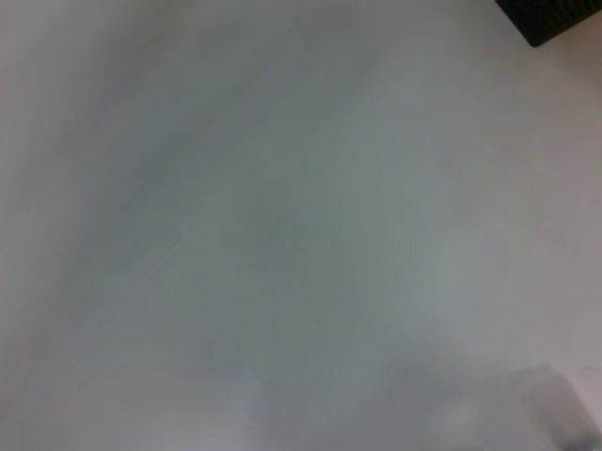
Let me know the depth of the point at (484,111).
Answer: 0.219 m
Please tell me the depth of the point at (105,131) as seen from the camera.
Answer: 0.243 m
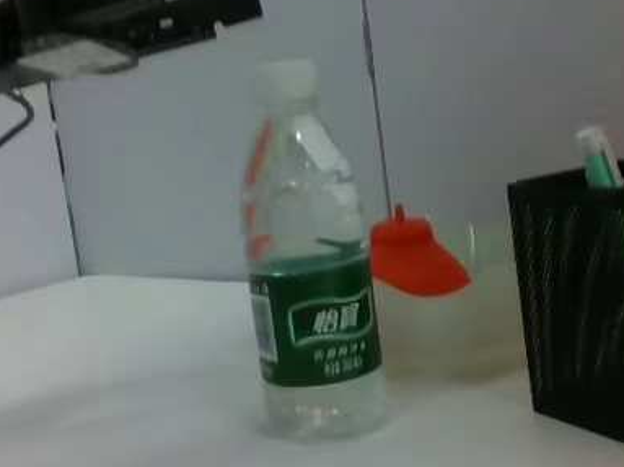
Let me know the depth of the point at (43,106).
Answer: 1.010 m
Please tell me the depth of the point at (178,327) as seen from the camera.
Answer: 0.740 m
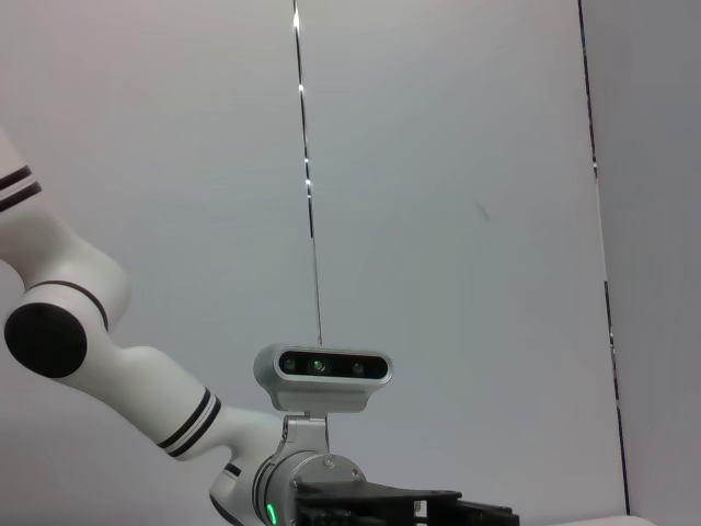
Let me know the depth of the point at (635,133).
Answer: 0.858 m
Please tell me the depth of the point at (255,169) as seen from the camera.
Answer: 0.868 m
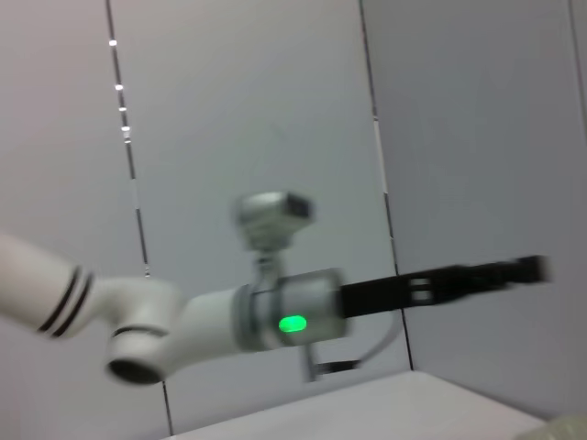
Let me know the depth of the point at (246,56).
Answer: 0.881 m
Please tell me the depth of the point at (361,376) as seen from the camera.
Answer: 0.923 m
